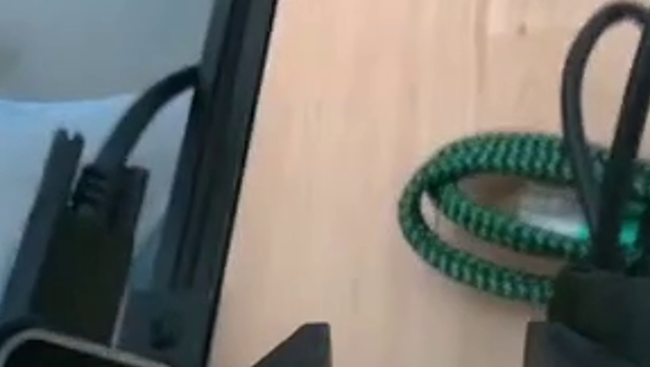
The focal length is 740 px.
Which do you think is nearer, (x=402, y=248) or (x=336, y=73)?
(x=402, y=248)

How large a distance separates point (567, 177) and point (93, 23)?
121.4cm

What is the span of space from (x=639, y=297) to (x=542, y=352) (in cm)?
1.9

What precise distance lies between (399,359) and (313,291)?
0.025 metres

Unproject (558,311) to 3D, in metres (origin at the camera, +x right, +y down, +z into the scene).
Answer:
(0.036, 0.020, 0.110)

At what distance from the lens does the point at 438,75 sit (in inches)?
6.32

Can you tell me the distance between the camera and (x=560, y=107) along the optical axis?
0.473 feet

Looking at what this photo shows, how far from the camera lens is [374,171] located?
15.9 cm

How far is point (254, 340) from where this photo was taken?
0.515 feet

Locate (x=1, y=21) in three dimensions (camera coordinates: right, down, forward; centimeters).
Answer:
(-58.4, -29.2, 137.9)

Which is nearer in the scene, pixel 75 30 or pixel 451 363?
pixel 451 363

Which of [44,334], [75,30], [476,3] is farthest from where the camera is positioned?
[75,30]

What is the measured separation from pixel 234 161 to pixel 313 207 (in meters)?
0.026

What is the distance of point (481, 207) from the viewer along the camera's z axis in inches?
5.46

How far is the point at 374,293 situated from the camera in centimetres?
14.8

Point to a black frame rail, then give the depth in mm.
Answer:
(238, 155), 177 mm

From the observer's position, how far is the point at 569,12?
151 mm

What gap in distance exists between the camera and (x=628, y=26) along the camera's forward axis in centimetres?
14.4
